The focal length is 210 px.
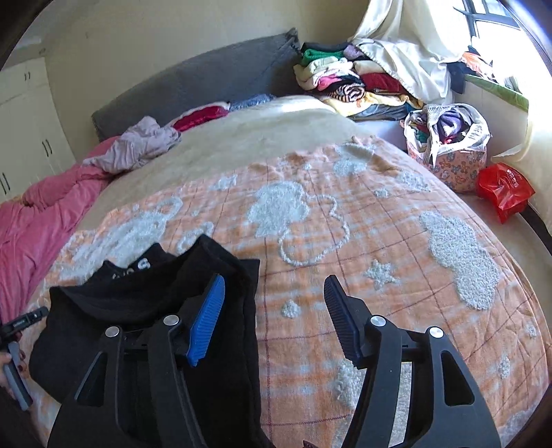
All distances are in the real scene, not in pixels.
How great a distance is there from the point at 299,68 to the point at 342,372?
1.814m

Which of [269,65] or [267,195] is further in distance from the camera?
[269,65]

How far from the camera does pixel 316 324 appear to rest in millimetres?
166

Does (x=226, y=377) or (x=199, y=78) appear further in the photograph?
(x=199, y=78)

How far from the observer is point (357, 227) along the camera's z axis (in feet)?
0.791

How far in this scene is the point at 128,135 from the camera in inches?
32.61

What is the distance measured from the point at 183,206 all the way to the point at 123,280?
203mm

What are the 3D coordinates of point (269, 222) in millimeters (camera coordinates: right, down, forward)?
(-6, -5, 287)

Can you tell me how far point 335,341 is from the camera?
0.491 ft

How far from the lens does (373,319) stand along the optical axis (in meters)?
0.072

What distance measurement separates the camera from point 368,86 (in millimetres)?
1036

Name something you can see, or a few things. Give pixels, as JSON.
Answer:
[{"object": "red plastic bag", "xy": [504, 193]}]

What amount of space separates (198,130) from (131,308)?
1.139 meters

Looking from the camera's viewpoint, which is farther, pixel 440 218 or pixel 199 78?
pixel 199 78

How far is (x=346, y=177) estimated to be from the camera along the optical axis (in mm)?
333

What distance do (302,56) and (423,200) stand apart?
1.616m

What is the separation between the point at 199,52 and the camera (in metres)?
1.364

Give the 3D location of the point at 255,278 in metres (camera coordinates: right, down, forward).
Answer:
(-0.019, 0.053, 0.209)
